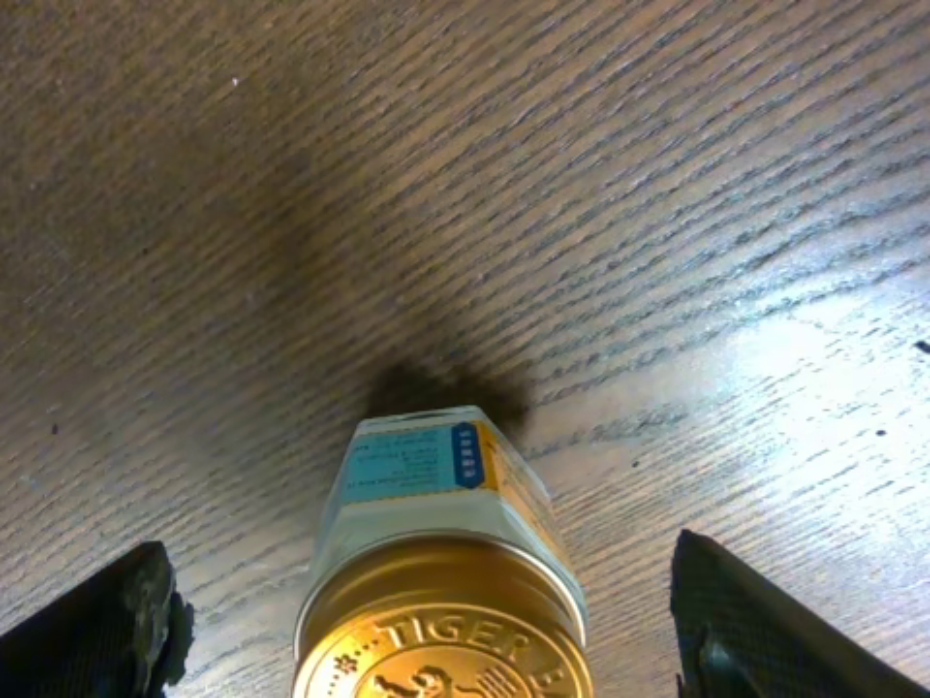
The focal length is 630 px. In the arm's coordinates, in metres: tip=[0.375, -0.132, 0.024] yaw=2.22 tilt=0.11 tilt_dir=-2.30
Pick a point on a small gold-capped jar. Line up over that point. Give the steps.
Small gold-capped jar: pixel (444, 613)
Going straight down, the gripper lands at: (396, 577)
Gap right in the image ≈ 0.006 m
Gap up in the image ≈ 0.012 m, after correcting for the viewing angle (in raw pixels, the point is below the landing spot)
Image right, in the arm's axes = (cos(yaw), sin(yaw)) = (cos(2.22), sin(2.22)) = (-0.605, 0.797)
Image up, in the arm's axes = (-sin(yaw), cos(yaw)) = (-0.797, -0.605)
Move = gap right · image right + gap up · image up = 0.006 · (-0.605, 0.797) + 0.012 · (-0.797, -0.605) = (-0.013, -0.002) m
Target = tip + move = (0.375, -0.132) + (-0.013, -0.002) = (0.362, -0.134) m
Length of the move = √((-0.013)² + (-0.002)²) = 0.013 m
Lined up already (within 0.02 m)? 0.013 < 0.02, so yes
